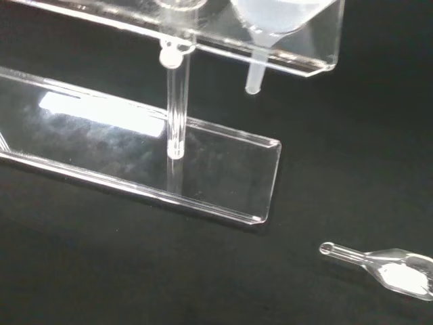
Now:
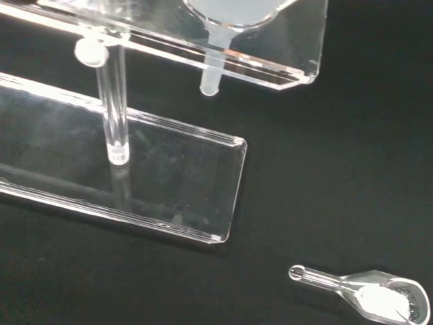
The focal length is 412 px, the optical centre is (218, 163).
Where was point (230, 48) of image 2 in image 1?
[271, 47]
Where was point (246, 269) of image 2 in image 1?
[282, 245]
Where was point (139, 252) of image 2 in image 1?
[193, 228]
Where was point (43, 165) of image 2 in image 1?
[116, 159]
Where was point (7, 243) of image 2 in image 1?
[89, 218]
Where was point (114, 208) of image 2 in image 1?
[172, 192]
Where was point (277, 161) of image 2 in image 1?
[307, 159]
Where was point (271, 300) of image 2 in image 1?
[304, 271]
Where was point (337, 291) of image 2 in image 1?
[362, 265]
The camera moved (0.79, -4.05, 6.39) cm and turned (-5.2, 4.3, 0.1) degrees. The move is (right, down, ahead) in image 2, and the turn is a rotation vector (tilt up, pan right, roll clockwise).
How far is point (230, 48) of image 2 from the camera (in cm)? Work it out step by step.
Match in image 1: (271, 47)
Lens distortion: small
With the camera's turn undone = (271, 47) rotated by (5.2, -4.3, -0.1) degrees = (241, 6)
Shift in y = 6 - 48 = -42 px
Pixels from centre = 6 - 163 = -157 px
Depth = (focal length * move down - pixels from centre * move ahead) / shift = (412 * (-4.05) - (-157) * 6.39) / (-42) = (-1668.6 - (-1003.23)) / (-42) = -665.37 / (-42) = 15.8 cm
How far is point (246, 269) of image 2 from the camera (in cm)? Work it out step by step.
Match in image 1: (282, 245)
Lens distortion: small
With the camera's turn undone = (282, 245) rotated by (5.2, -4.3, -0.1) degrees = (250, 206)
Shift in y = 206 - 269 = -63 px
Pixels from centre = 206 - 163 = 43 px
Depth = (focal length * move down - pixels from centre * move ahead) / shift = (412 * (-4.05) - 43 * 6.39) / (-63) = (-1668.6 - 274.77) / (-63) = -1943.37 / (-63) = 30.8 cm
